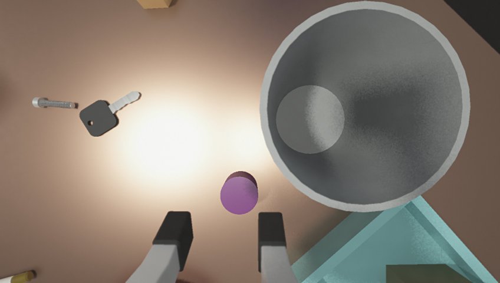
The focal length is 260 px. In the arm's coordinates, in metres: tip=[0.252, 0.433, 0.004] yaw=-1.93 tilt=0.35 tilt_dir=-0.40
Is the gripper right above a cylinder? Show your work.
Cylinder: pixel (239, 193)
Where the gripper would land: (236, 184)
Error right in the image ≈ 0.001 m
Error up in the image ≈ -0.006 m
Image right, in the arm's axes = (cos(yaw), sin(yaw)) = (cos(-1.93), sin(-1.93)) = (-0.352, -0.936)
Image up, in the arm's axes = (-sin(yaw), cos(yaw)) = (0.936, -0.352)
Move = error right × image right + error up × image up = 0.001 × (-0.352, -0.936) + (-0.006) × (0.936, -0.352) = (-0.006, 0.001) m
Goal = tip + move = (0.252, 0.433) + (-0.006, 0.001) = (0.246, 0.434) m
Length of the move = √((-0.006)² + 0.001²) = 0.006 m
Lined up (within 0.02 m)? 0.006 < 0.02, so yes
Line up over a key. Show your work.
Key: pixel (105, 114)
Where the gripper would land: (236, 184)
Error right in the image ≈ -0.103 m
Error up in the image ≈ 0.049 m
Image right, in the arm's axes = (cos(yaw), sin(yaw)) = (cos(-1.93), sin(-1.93)) = (-0.352, -0.936)
Image up, in the arm's axes = (-sin(yaw), cos(yaw)) = (0.936, -0.352)
Move = error right × image right + error up × image up = -0.103 × (-0.352, -0.936) + 0.049 × (0.936, -0.352) = (0.082, 0.079) m
Goal = tip + move = (0.252, 0.433) + (0.082, 0.079) = (0.334, 0.512) m
Length of the move = √(0.082² + 0.079²) = 0.114 m
Lined up to begin with (within 0.02 m)? 0.114 ≥ 0.02, so no
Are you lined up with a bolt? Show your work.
Bolt: pixel (52, 104)
Where the gripper would land: (236, 184)
Error right in the image ≈ -0.142 m
Error up in the image ≈ 0.056 m
Image right, in the arm's axes = (cos(yaw), sin(yaw)) = (cos(-1.93), sin(-1.93)) = (-0.352, -0.936)
Image up, in the arm's axes = (-sin(yaw), cos(yaw)) = (0.936, -0.352)
Move = error right × image right + error up × image up = -0.142 × (-0.352, -0.936) + 0.056 × (0.936, -0.352) = (0.102, 0.113) m
Goal = tip + move = (0.252, 0.433) + (0.102, 0.113) = (0.354, 0.546) m
Length of the move = √(0.102² + 0.113²) = 0.152 m
Lined up (within 0.02 m)? 0.152 ≥ 0.02, so no
